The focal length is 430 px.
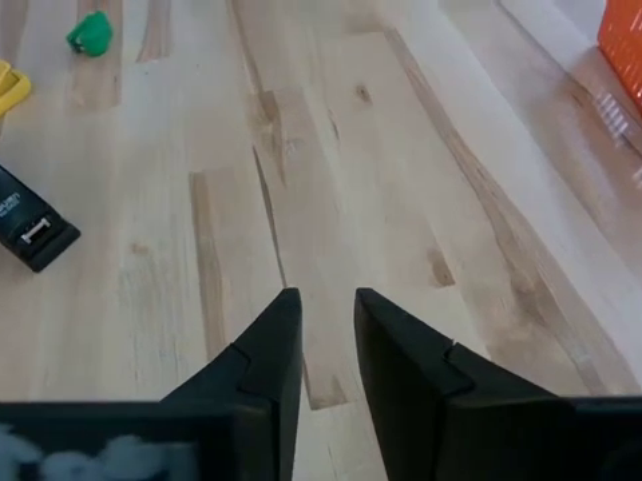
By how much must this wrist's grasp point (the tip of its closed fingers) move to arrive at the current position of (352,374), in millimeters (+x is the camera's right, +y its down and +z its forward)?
(10, 45, 96)

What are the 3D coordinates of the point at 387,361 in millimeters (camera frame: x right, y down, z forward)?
(13, 23, 84)

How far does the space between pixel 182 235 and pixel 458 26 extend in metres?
0.27

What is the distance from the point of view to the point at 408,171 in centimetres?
27.1

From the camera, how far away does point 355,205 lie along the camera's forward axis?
0.26 m

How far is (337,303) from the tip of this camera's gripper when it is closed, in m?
0.12

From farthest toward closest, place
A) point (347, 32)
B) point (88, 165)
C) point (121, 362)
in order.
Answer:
point (347, 32)
point (88, 165)
point (121, 362)

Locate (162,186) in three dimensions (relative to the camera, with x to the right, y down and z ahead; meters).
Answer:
(-0.099, -0.034, 0.268)

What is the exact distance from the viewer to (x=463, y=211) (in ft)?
0.83

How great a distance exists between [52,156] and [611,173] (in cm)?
35.5

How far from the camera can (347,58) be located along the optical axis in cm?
33.2

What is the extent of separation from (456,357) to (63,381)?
0.20 m

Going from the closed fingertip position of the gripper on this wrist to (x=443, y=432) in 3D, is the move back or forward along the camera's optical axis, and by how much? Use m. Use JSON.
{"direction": "back", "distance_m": 0.047}

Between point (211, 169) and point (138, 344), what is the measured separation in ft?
0.38

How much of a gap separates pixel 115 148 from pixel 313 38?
0.579ft

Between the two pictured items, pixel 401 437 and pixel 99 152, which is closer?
pixel 401 437

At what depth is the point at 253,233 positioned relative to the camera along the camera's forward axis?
248 millimetres

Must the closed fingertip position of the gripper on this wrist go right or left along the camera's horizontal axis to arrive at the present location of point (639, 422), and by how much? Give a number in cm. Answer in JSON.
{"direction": "right", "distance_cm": 2.1}

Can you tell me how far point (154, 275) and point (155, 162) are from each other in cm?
8.5

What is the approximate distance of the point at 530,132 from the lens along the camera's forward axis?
286 millimetres

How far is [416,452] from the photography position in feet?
0.24

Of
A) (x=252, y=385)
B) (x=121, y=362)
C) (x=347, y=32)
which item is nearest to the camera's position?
(x=252, y=385)

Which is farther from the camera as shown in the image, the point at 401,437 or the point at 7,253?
the point at 7,253

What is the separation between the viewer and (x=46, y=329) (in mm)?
218

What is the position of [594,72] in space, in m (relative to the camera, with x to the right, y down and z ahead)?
(0.193, -0.119, 0.317)

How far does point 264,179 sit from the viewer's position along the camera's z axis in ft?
0.88

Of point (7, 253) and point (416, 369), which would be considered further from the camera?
point (7, 253)
